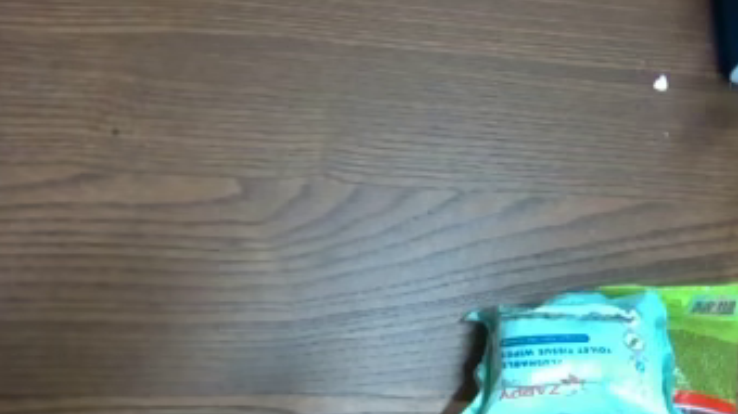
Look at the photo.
* **the point at (174, 382) z-depth:** 38.8 cm
* **depth at the point at (545, 176):** 44.8 cm
* **distance from camera to the point at (359, 1):** 45.6 cm
* **the point at (174, 382) → the point at (545, 176) length:** 25.5 cm
